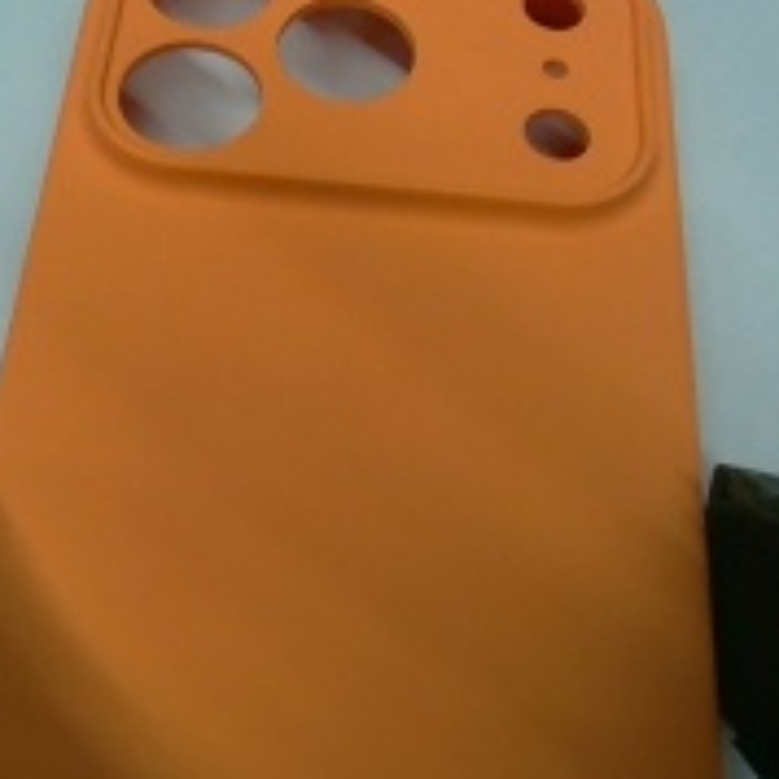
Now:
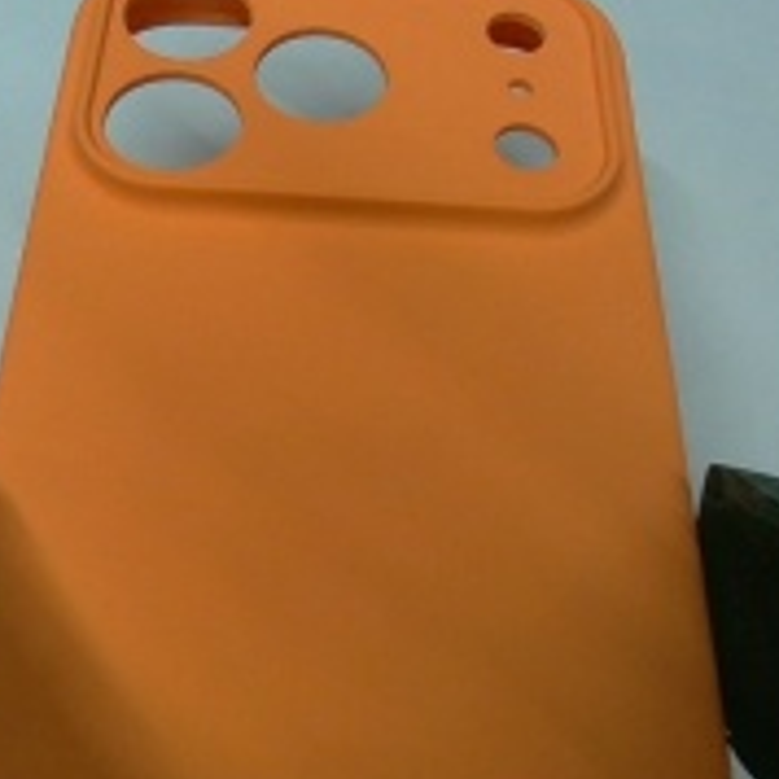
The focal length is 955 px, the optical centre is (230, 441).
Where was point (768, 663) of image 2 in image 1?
on the gripper
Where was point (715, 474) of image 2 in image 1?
on the gripper
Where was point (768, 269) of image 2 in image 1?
out of view
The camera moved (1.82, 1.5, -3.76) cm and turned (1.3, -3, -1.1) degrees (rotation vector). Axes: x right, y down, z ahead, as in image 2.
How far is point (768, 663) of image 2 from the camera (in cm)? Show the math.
Match in image 1: it moves with the camera, so can't triangulate
Depth ≈ 7.8 cm
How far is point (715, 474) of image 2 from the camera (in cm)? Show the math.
Match in image 1: it moves with the camera, so can't triangulate
Depth ≈ 8.6 cm
